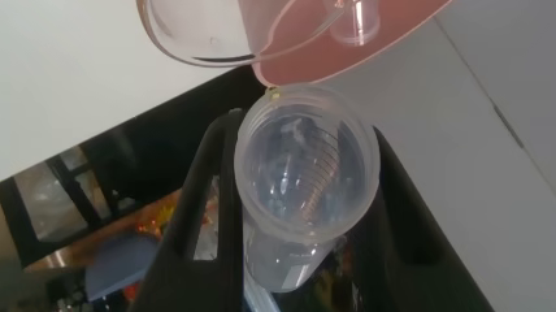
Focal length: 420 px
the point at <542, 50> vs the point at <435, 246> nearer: The point at <435, 246>.
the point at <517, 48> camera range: 345 millimeters.
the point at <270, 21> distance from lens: 169 millimeters.
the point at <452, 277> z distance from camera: 75 millimeters.
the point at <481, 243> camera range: 442 millimeters.
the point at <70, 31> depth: 225 millimeters.
